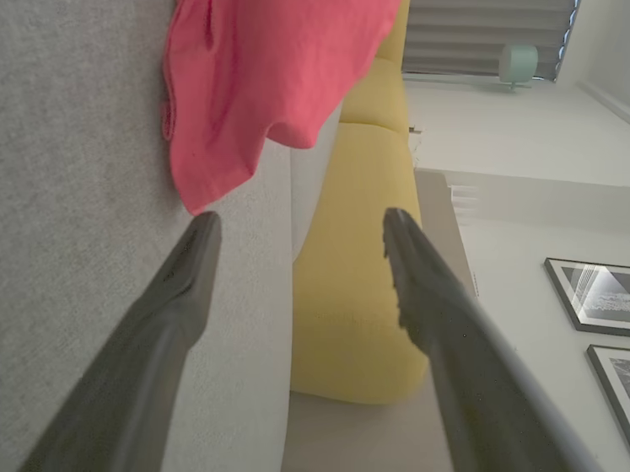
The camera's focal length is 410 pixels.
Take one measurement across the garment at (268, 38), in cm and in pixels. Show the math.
Real size ≈ 11.1 cm
Opposite edges: (167, 40), (386, 36)
Size in the image = √((386 - 167)² + (40 - 36)²) = 219 px
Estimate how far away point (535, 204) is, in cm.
209.6
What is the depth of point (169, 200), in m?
0.203
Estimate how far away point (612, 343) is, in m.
1.474
